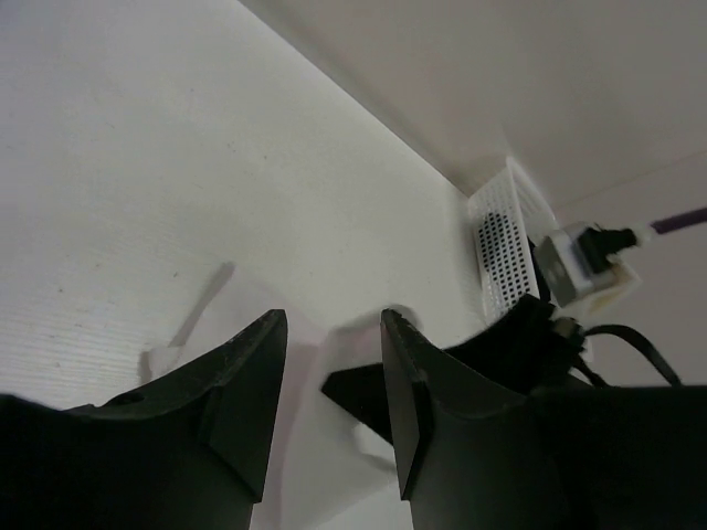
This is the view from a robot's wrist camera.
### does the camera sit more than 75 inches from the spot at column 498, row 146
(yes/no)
No

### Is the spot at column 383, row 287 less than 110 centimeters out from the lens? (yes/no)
Yes

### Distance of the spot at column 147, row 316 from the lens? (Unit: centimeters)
Approximately 30.1 centimeters

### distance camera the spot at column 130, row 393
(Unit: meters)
Approximately 0.078 meters

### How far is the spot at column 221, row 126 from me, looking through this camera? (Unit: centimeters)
Approximately 41.2 centimeters

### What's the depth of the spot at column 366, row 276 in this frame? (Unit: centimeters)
Approximately 51.3 centimeters

